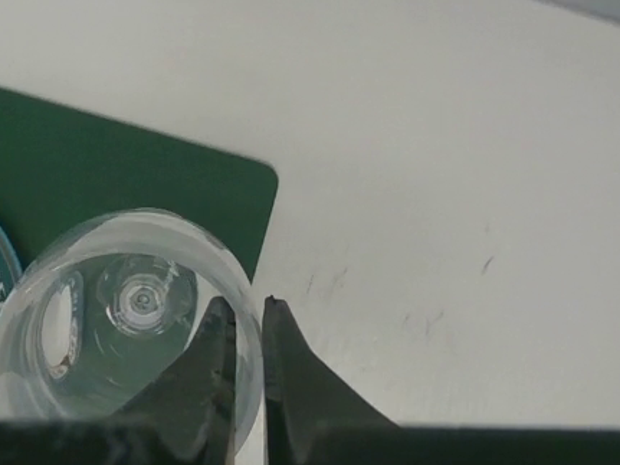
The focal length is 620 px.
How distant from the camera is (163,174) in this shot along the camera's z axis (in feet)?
1.392

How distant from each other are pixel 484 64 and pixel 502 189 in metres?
0.094

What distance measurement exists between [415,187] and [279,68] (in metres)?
0.129

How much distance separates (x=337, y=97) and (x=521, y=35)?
0.150 metres

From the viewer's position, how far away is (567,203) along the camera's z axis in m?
0.467

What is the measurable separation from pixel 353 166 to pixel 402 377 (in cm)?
15.1

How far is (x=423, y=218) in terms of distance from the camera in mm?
450

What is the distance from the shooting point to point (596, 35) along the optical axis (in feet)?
1.601

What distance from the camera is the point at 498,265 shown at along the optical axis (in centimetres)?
45.4

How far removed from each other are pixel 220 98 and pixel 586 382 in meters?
0.327

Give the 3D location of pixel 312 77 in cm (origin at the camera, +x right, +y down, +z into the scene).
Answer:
(0.1, -11.2, 45.0)

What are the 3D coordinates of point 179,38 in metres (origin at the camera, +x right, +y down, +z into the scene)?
(-0.095, -0.140, 0.440)

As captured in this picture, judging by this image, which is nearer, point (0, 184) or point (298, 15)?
point (0, 184)

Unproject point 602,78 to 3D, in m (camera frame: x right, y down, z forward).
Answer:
(0.218, -0.116, 0.484)

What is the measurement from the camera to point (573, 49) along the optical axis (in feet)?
1.586

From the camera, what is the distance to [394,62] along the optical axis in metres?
0.461

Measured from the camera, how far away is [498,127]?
0.467 metres

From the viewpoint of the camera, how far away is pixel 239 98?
17.33 inches

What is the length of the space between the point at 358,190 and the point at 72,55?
0.224m

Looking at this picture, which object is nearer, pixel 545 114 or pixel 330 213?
pixel 330 213

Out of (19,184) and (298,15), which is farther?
(298,15)
